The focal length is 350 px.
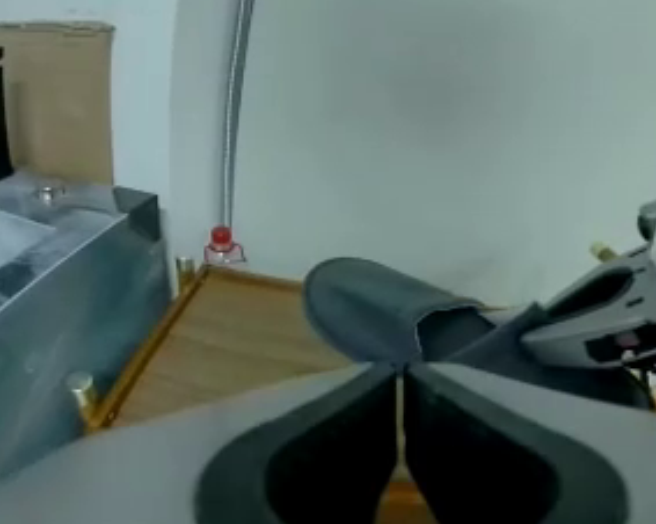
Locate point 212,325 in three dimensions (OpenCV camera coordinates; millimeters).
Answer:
(-148, 83, 457)

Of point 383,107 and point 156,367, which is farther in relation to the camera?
point 383,107

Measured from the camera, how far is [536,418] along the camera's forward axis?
0.227 feet

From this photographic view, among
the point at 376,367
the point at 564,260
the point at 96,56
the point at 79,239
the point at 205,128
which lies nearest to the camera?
the point at 376,367

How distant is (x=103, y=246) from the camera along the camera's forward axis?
0.349 metres

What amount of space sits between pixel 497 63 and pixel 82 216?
24.88 inches

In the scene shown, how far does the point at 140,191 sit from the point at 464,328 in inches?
16.18

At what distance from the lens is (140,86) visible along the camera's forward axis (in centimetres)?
39.5

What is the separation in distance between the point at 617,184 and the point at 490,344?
61.6 cm

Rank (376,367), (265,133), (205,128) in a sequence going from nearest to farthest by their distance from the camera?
(376,367) → (205,128) → (265,133)

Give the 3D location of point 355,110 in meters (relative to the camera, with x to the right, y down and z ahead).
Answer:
(0.041, -0.249, 0.538)

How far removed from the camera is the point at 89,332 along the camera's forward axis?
0.347 meters

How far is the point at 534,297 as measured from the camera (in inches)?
28.06

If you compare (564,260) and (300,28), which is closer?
(300,28)

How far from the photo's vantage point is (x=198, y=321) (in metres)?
0.460

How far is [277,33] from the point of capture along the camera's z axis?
48.4 cm

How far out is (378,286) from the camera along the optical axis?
12.29 inches

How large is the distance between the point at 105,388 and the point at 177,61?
0.385 meters

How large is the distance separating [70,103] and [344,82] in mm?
409

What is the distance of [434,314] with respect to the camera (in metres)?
0.276

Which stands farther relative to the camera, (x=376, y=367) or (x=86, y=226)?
(x=86, y=226)

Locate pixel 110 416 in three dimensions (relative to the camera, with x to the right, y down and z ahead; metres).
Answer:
(-0.210, 0.153, 0.319)

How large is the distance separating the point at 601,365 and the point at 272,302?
416 millimetres
